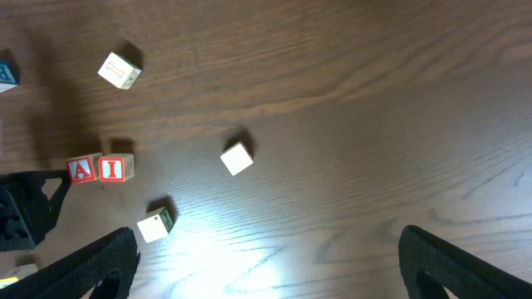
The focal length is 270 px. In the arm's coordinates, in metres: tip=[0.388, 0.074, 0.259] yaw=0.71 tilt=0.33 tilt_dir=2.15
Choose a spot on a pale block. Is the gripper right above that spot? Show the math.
Pale block: at (235, 157)
Where the gripper would land: (255, 154)
Gap right in the picture ~ -0.025 m
Gap up in the picture ~ 0.000 m
Picture right, in the arm's axes = (cos(yaw), sin(yaw)) = (cos(0.71), sin(0.71)) = (0.758, 0.652)
Picture up, in the arm's axes = (-sin(yaw), cos(yaw)) = (-0.652, 0.758)
Move = gap right * picture right + gap up * picture up = -0.025 * (0.758, 0.652) + 0.000 * (-0.652, 0.758) = (-0.019, -0.016) m
Goal = tip + move = (0.388, 0.074) + (-0.019, -0.016) = (0.369, 0.058) m
Length of the move = sqrt((-0.019)**2 + (-0.016)**2) = 0.025 m
Lined up (within 0.02 m)? 0.025 >= 0.02, so no
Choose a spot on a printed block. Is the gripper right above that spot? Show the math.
Printed block: at (84, 171)
Where the gripper would land: (255, 154)
Gap right in the picture ~ -0.206 m
Gap up in the picture ~ -0.016 m
Picture right, in the arm's axes = (cos(yaw), sin(yaw)) = (cos(0.71), sin(0.71)) = (0.758, 0.652)
Picture up, in the arm's axes = (-sin(yaw), cos(yaw)) = (-0.652, 0.758)
Move = gap right * picture right + gap up * picture up = -0.206 * (0.758, 0.652) + (-0.016) * (-0.652, 0.758) = (-0.146, -0.146) m
Goal = tip + move = (0.388, 0.074) + (-0.146, -0.146) = (0.242, -0.072) m
Length of the move = sqrt((-0.146)**2 + (-0.146)**2) = 0.206 m
Lined up (within 0.02 m)? 0.206 >= 0.02, so no
